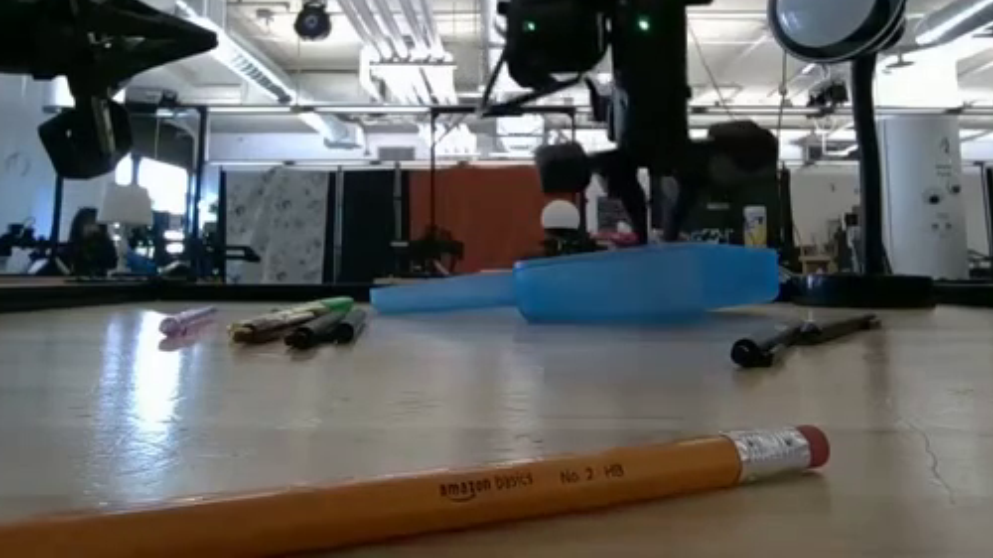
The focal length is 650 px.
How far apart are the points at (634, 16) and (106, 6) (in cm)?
35.0
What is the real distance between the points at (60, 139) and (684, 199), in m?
0.44
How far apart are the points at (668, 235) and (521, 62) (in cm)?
18.6
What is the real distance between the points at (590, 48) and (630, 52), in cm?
3.3
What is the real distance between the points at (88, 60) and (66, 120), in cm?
4.8
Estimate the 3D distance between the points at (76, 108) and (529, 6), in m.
0.33
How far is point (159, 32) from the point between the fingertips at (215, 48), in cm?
3.5
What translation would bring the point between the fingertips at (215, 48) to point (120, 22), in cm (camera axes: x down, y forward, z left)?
-0.7, -3.8, 4.2
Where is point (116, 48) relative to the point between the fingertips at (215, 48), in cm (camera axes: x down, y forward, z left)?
0.2, -0.9, 6.2
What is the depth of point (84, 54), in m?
0.42
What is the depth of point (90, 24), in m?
0.40
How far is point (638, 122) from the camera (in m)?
0.49
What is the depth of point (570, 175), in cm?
49.4
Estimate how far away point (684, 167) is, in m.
0.52
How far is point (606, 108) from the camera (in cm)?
54.8
